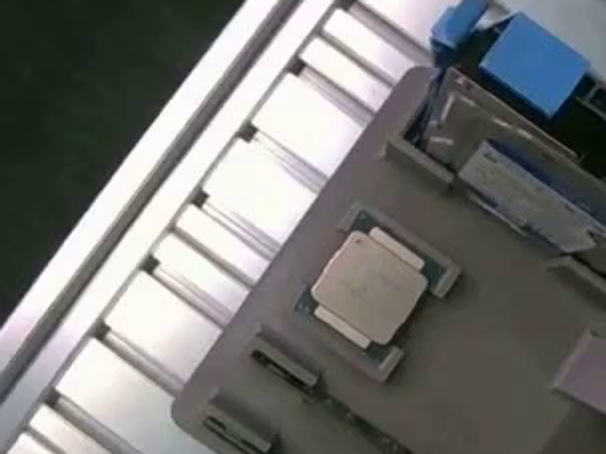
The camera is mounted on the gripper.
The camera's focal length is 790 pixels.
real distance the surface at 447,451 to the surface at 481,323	62 mm.
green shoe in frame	No.
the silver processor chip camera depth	356 mm.
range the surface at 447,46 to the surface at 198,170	192 mm.
